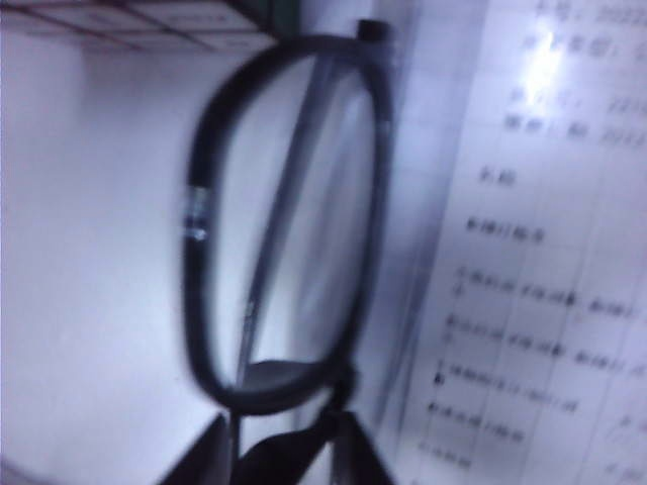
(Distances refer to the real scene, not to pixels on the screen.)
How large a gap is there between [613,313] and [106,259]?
122mm

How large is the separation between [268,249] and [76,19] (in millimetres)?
62

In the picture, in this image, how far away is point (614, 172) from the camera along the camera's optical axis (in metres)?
0.09

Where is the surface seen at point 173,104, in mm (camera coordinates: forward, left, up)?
(112, 38, 33)

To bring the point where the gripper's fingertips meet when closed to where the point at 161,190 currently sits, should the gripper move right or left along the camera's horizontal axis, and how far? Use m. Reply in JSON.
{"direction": "left", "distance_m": 0.034}

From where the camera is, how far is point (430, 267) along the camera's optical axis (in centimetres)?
10.1

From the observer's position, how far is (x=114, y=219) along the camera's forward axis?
0.400ft

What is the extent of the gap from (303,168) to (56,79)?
71 millimetres

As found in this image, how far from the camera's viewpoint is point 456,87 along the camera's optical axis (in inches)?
3.64

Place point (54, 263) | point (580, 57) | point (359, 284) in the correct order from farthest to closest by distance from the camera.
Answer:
point (54, 263) > point (359, 284) > point (580, 57)

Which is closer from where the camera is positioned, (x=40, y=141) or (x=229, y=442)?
(x=229, y=442)

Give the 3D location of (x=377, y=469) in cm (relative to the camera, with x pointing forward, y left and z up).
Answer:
(7.9, -0.8, -3.9)

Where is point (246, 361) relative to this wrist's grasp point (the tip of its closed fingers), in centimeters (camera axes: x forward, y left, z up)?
(1.6, 1.1, 0.8)

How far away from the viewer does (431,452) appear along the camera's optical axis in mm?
109

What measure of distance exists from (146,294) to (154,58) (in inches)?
2.37

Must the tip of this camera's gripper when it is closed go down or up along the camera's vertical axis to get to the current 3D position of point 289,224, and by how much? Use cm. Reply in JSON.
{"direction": "up", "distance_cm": 4.1}

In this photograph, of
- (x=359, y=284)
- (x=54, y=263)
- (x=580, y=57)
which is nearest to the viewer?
(x=580, y=57)

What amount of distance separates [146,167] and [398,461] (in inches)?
3.77

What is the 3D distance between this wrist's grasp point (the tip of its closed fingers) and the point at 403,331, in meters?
0.03

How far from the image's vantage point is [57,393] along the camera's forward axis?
138 mm

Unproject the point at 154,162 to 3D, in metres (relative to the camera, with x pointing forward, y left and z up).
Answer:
(0.116, 0.044, 0.020)

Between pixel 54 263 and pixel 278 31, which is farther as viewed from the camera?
pixel 54 263

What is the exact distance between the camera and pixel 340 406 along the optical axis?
0.341ft

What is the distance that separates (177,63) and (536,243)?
0.296ft

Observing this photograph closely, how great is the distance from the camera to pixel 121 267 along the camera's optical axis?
0.12m

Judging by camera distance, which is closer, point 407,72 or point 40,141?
point 407,72

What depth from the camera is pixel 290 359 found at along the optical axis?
108mm
